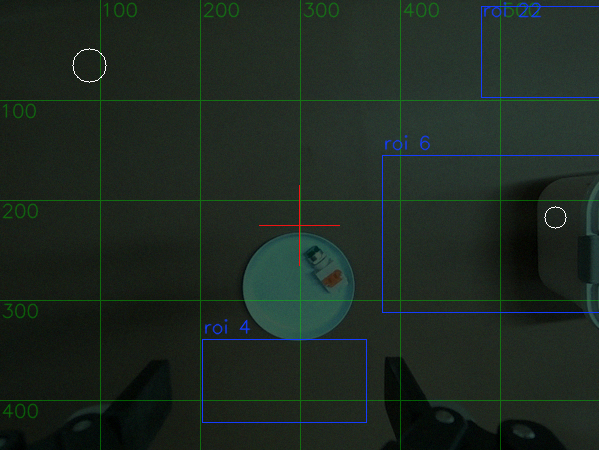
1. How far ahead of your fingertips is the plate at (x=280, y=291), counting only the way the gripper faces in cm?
44.1 cm ahead.
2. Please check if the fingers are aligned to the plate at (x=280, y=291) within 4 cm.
no
